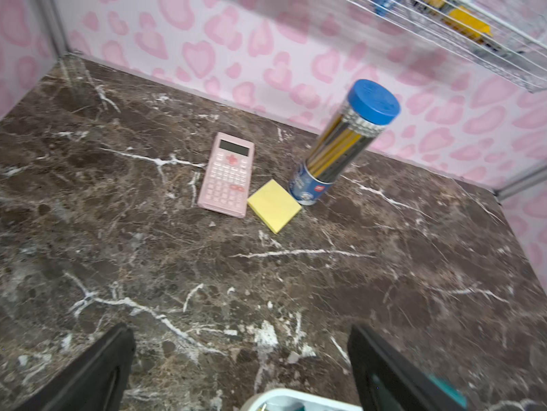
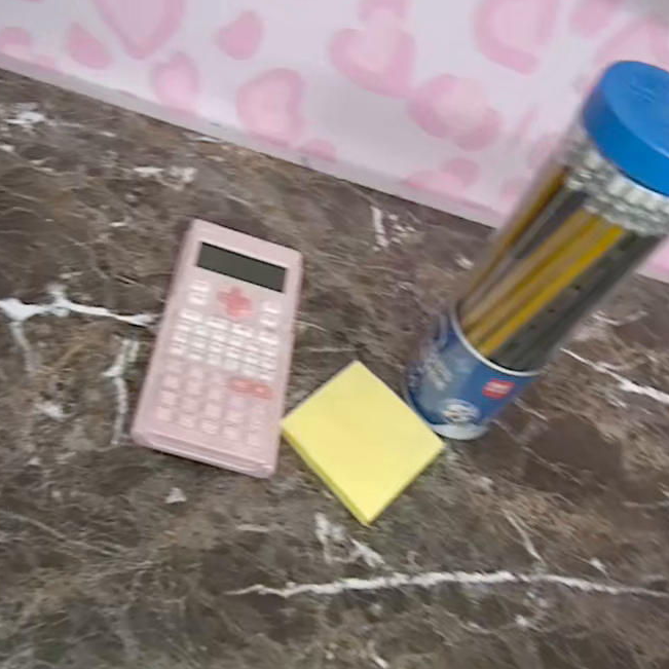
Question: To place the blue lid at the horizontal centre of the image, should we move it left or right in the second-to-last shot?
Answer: Left.

